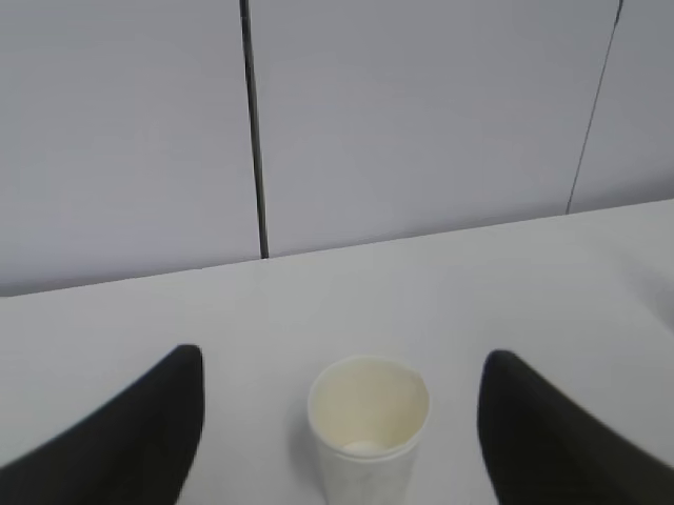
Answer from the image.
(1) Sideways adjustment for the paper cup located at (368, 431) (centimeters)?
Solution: 1.9 centimeters to the right.
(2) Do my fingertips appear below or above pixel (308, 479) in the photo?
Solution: Above.
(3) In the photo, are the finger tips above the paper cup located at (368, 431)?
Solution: Yes.
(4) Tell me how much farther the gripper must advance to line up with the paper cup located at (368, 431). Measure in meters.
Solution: 0.195 meters.
